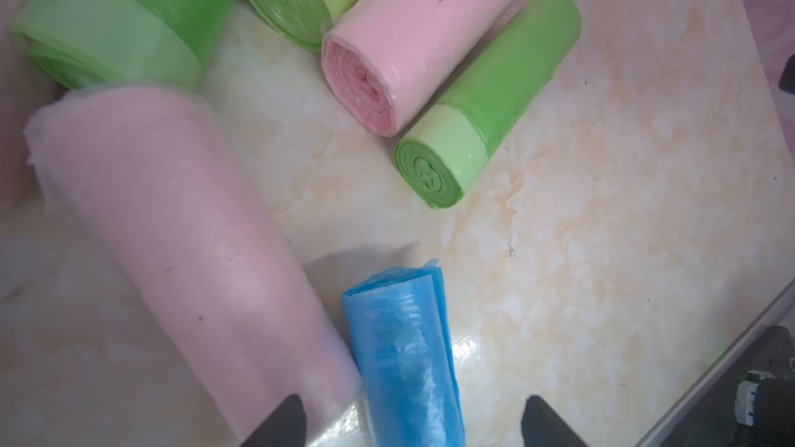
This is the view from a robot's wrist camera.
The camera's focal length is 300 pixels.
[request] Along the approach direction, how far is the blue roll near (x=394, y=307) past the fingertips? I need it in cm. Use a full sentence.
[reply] The approach-axis offset between the TCP and the blue roll near (x=394, y=307) is 3.4 centimeters.
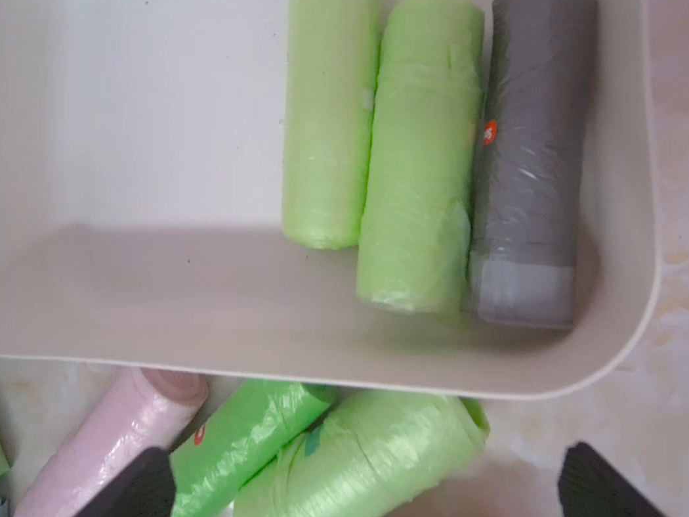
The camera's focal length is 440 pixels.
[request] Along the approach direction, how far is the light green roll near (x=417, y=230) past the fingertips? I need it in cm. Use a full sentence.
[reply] The approach-axis offset between the TCP and the light green roll near (x=417, y=230) is 11.6 centimeters.
